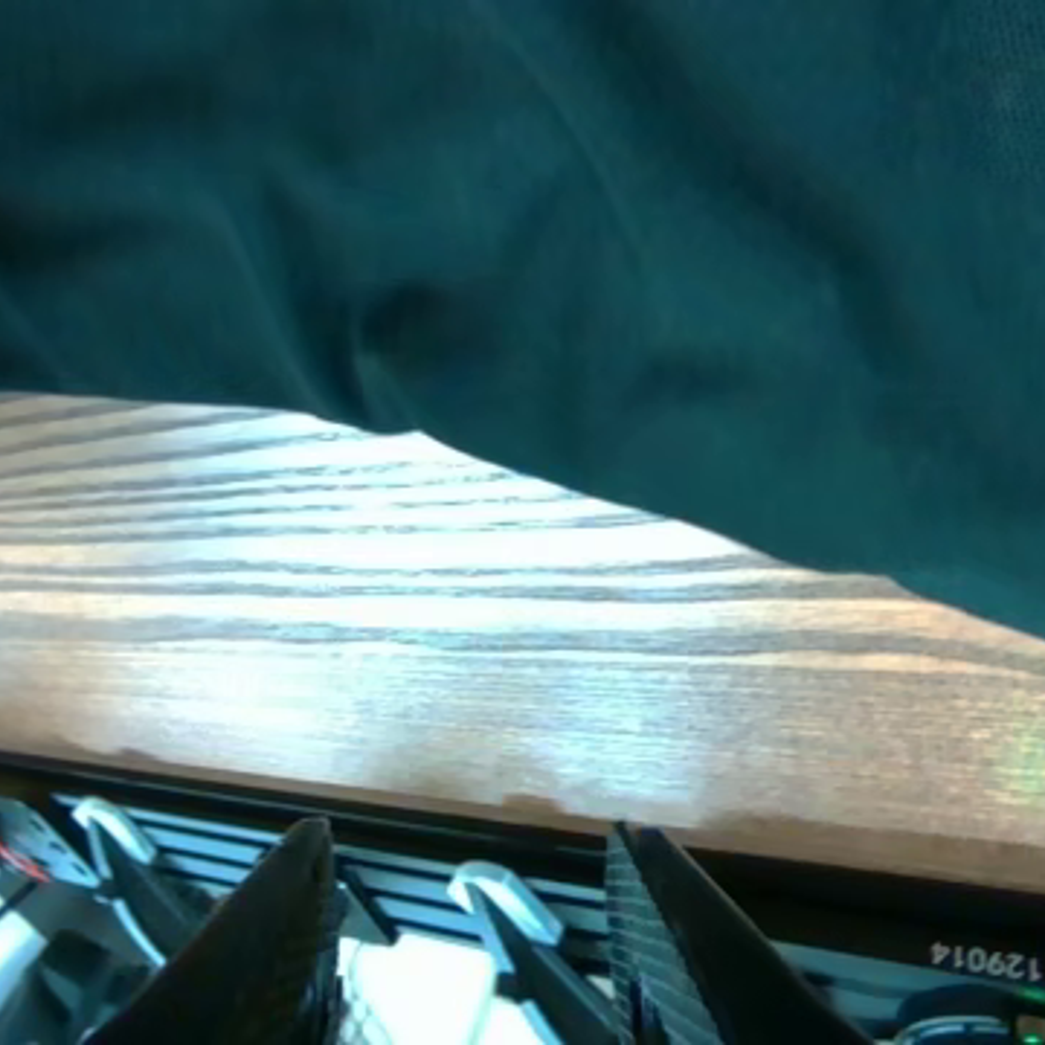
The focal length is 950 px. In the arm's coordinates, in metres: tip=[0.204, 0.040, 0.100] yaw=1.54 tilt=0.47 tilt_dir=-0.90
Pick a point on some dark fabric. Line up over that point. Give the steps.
Dark fabric: at (692, 248)
Going straight down, the gripper lands at: (708, 353)
Error right in the picture ≈ -0.006 m
Error up in the picture ≈ 0.020 m
Picture right, in the arm's axes = (cos(yaw), sin(yaw)) = (cos(1.54), sin(1.54)) = (0.031, 1.000)
Picture up, in the arm's axes = (-sin(yaw), cos(yaw)) = (-1.000, 0.031)
Move = error right × picture right + error up × picture up = -0.006 × (0.031, 1.000) + 0.020 × (-1.000, 0.031) = (-0.020, -0.005) m
New position = tip + move = (0.204, 0.040) + (-0.020, -0.005) = (0.184, 0.035) m
Length of the move = √((-0.020)² + (-0.005)²) = 0.021 m
Lined up already (within 0.02 m)? 0.021 ≥ 0.02, so no
